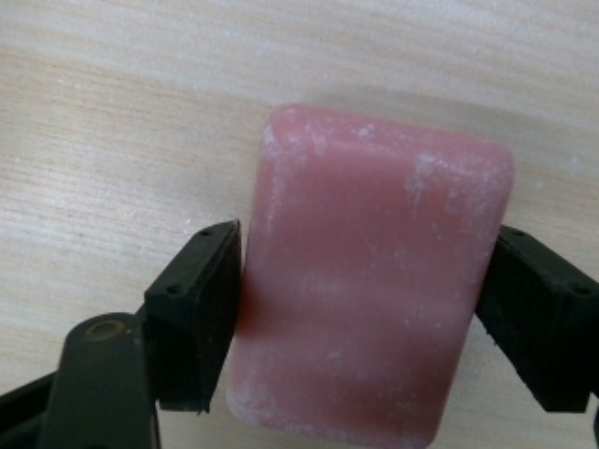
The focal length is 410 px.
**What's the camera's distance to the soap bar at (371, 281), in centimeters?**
7.6 cm

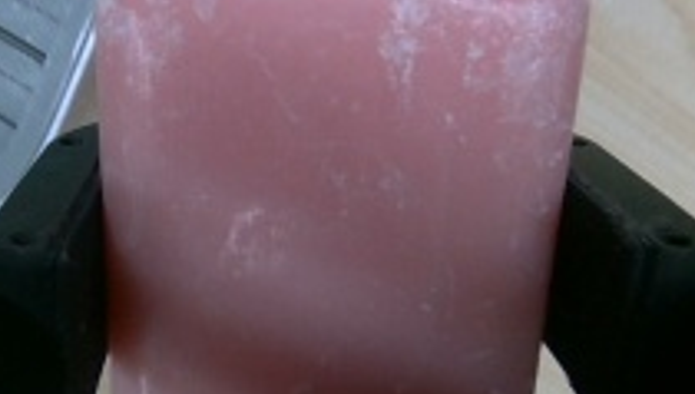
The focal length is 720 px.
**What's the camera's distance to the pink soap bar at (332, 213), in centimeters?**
7.7 cm

